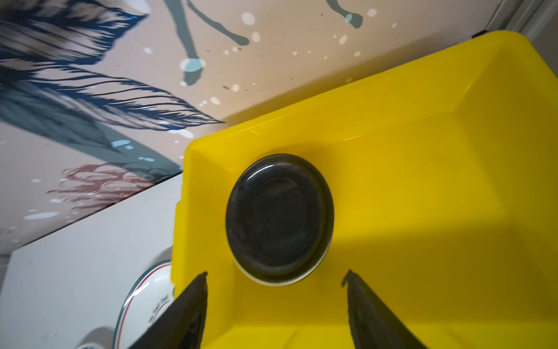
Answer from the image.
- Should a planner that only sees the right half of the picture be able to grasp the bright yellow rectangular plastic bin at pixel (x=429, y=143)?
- yes
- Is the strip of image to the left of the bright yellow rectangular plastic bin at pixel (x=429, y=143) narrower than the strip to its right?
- no
